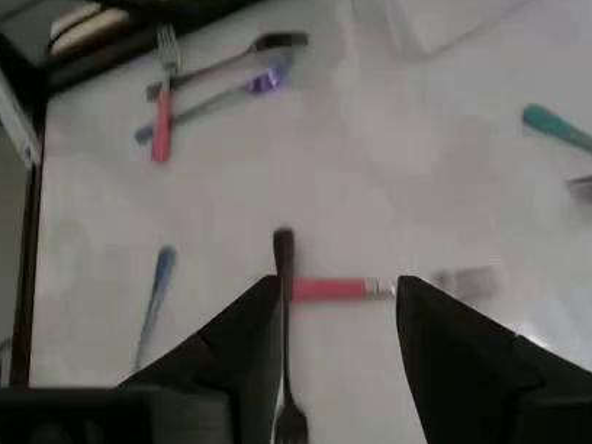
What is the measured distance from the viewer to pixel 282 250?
16.45 inches

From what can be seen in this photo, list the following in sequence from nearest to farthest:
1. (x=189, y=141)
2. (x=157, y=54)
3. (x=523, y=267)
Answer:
(x=523, y=267) → (x=189, y=141) → (x=157, y=54)

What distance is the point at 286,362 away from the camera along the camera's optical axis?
0.372m

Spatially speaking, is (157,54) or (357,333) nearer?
(357,333)

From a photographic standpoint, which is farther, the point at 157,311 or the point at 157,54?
the point at 157,54

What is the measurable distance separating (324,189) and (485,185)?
0.145 meters

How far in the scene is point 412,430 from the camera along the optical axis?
32.2cm

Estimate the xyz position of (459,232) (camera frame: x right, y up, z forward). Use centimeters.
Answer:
(13.5, -0.9, 38.3)

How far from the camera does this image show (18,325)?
47.5cm

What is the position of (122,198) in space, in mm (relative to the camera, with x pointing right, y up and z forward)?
(-198, 27, 532)

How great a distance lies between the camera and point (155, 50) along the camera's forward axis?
0.667m

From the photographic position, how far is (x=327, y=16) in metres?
0.584

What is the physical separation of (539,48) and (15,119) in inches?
24.03

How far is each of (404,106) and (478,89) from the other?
73 mm

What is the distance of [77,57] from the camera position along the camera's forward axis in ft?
2.286

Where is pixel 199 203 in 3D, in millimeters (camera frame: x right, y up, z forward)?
(-101, 19, 491)

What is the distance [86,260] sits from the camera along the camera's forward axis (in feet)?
1.641

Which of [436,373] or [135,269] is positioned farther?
[135,269]

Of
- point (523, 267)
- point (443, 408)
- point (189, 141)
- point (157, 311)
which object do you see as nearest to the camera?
point (443, 408)

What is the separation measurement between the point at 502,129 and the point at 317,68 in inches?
8.82

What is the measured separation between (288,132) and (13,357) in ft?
1.165

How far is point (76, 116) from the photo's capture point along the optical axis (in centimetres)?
64.9

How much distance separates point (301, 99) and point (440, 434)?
478mm
